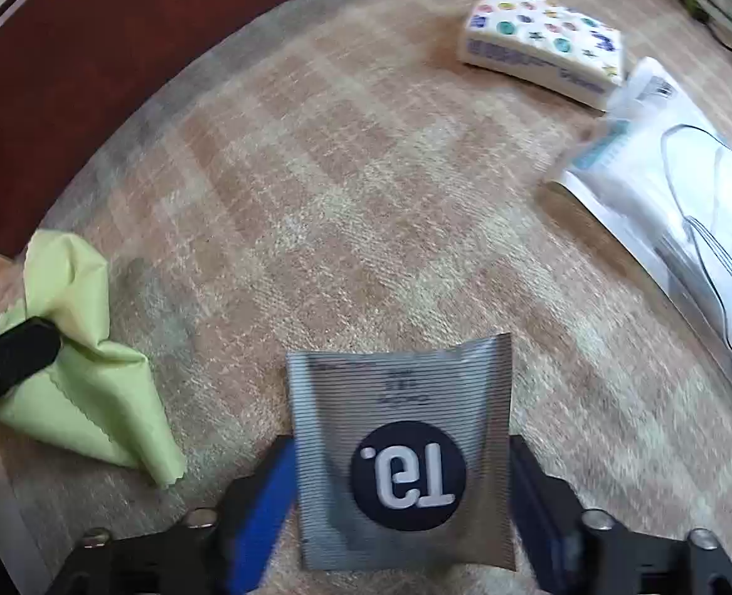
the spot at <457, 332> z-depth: 125 mm
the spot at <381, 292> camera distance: 131 mm
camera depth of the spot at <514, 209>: 135 mm
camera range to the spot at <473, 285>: 129 mm
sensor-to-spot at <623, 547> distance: 52 mm
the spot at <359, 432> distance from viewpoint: 117 mm
